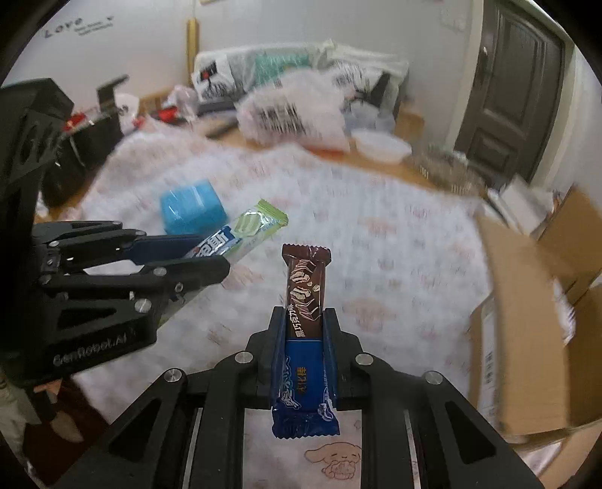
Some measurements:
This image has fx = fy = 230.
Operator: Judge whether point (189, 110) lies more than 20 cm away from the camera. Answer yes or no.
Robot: Yes
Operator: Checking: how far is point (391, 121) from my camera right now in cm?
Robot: Point (391, 121) sits 110.3 cm from the camera.
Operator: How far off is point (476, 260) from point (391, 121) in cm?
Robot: The distance of point (391, 121) from point (476, 260) is about 119.0 cm.
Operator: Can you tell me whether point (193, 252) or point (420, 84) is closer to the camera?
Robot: When point (193, 252) and point (420, 84) are compared by distance to the camera, the closer is point (193, 252).
